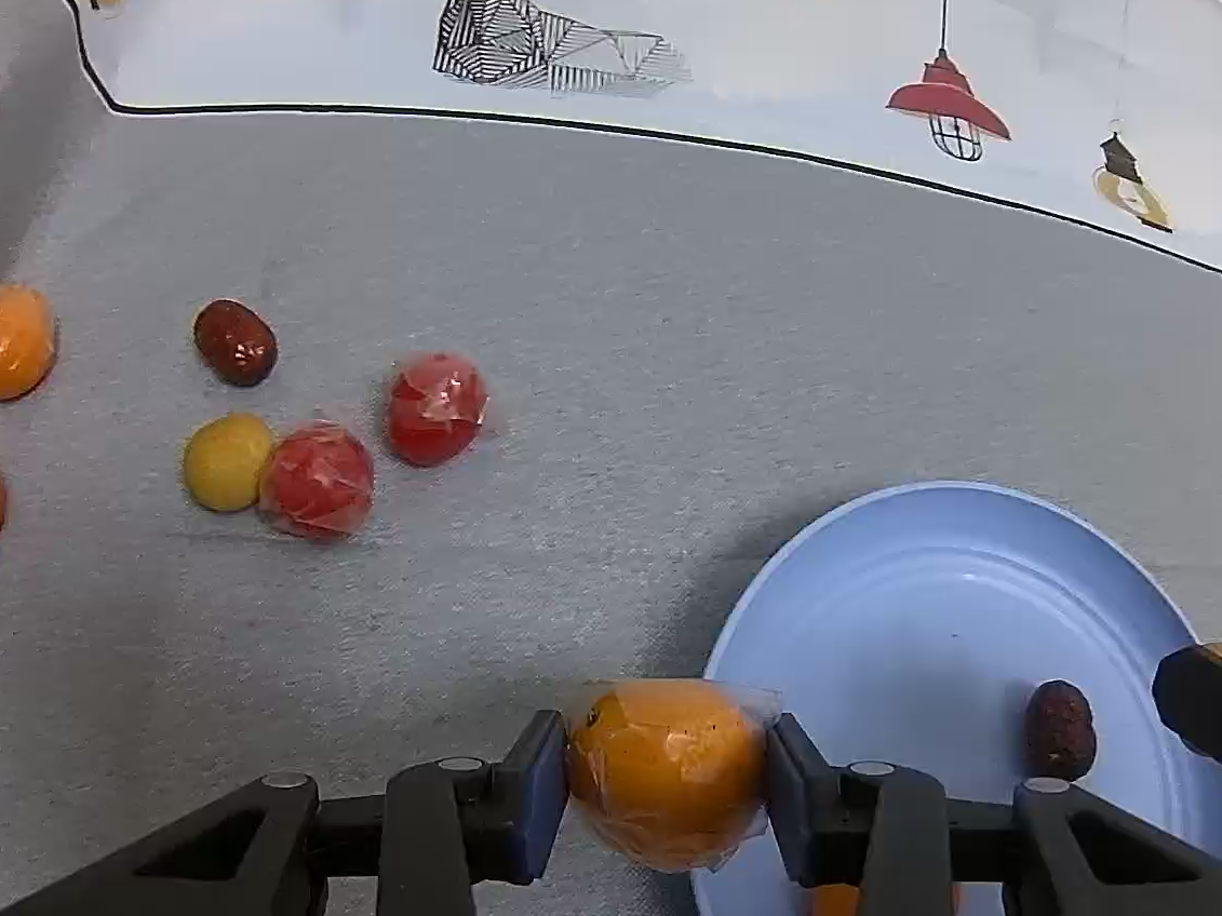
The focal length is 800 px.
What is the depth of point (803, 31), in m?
0.36
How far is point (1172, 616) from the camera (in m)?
0.24
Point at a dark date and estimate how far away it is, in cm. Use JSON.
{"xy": [232, 340], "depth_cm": 21.7}
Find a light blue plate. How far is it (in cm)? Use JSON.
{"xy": [963, 594], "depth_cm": 24.6}
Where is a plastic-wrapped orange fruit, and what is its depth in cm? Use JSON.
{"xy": [669, 785], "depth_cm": 12.7}
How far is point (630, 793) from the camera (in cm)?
12.8
